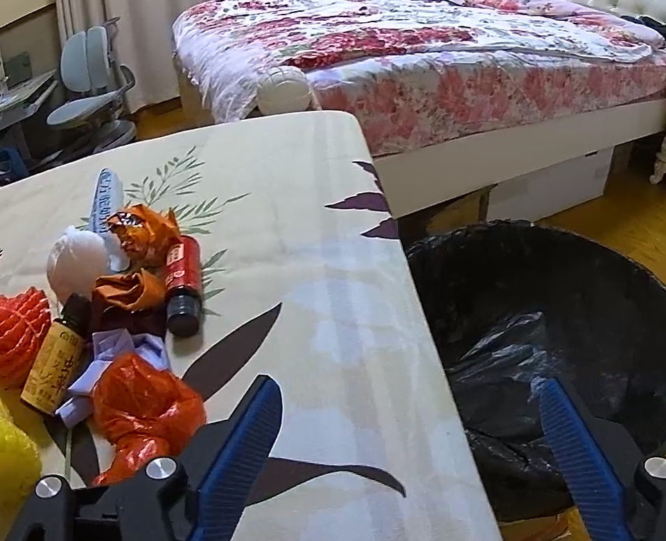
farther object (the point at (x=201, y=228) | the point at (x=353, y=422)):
the point at (x=201, y=228)
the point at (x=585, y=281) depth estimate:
14 inches
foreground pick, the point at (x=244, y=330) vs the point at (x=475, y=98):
the point at (x=244, y=330)
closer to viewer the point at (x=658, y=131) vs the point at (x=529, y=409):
the point at (x=529, y=409)
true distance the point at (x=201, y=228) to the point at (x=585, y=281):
14 inches
